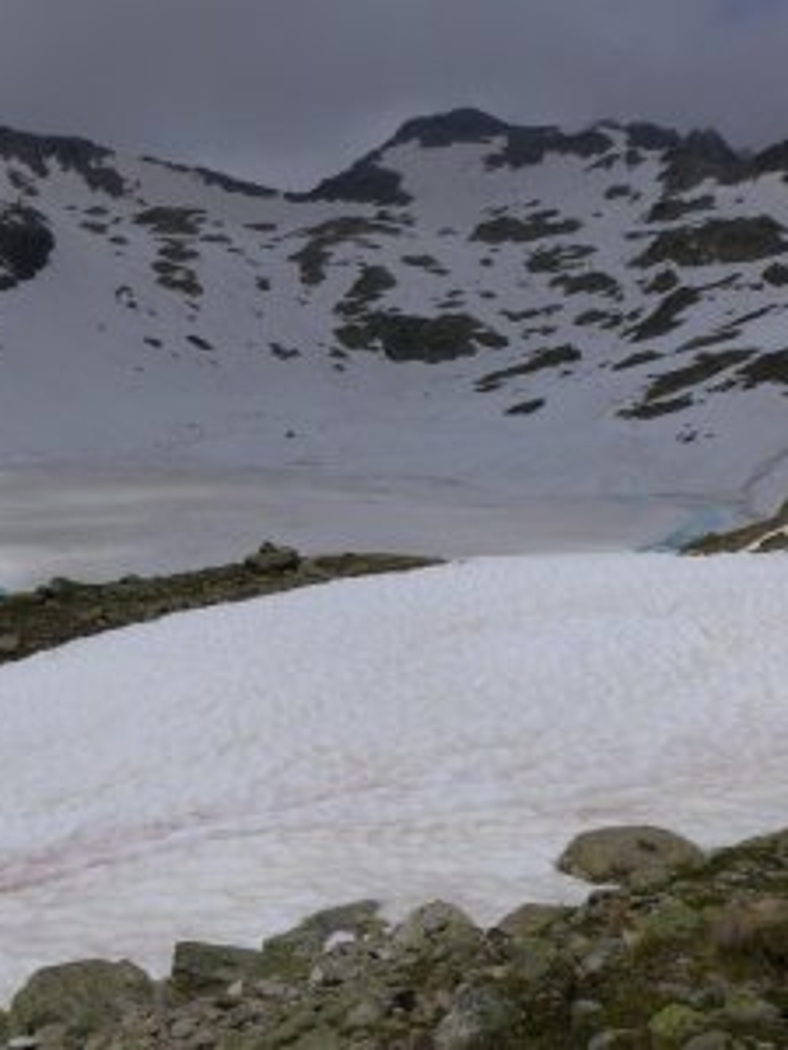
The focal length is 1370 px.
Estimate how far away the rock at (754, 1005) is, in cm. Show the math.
Endpoints: (722, 1001), (781, 1014)
Physical span ≈ 30.9 cm
Span in the image = √((781 − 722)² + (1014 − 1001)²) = 60 px
Distance from the camera = focal length × physical span / span in the image = 1370 × 30.9 / 60 = 705.5 cm
